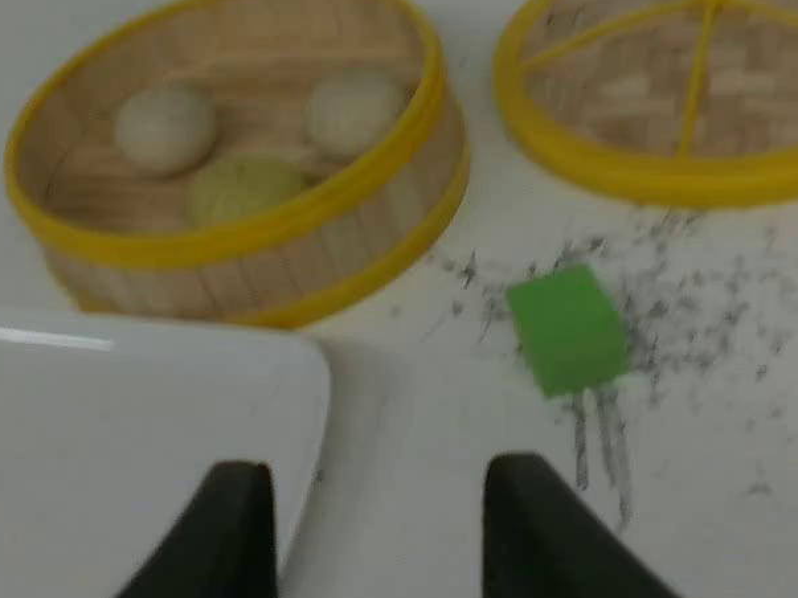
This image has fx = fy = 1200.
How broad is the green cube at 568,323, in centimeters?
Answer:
Maybe 3.8 centimeters.
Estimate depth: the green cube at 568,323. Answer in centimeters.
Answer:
Close to 44.8 centimeters.
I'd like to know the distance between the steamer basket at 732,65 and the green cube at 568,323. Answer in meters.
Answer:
Roughly 0.171 meters.
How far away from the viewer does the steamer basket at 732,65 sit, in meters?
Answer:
That's 0.541 meters.
